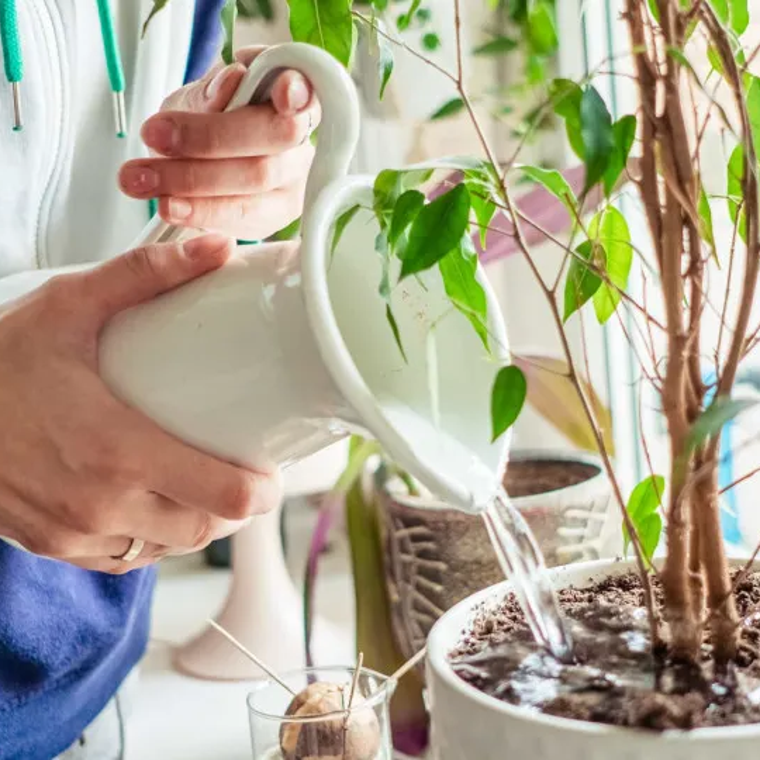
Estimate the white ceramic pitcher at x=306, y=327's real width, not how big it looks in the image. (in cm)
About 16.0 cm.
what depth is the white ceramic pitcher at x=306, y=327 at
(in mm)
About 668 mm.
